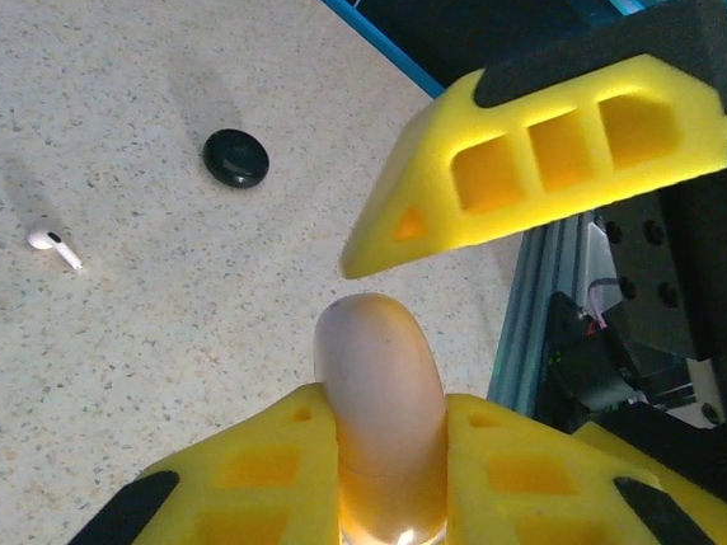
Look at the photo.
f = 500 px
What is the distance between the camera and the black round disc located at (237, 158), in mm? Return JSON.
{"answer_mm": 360}

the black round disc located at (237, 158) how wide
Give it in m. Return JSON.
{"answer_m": 0.047}

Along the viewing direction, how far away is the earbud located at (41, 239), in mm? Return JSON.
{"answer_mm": 265}

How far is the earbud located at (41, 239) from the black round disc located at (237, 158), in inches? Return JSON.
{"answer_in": 5.4}

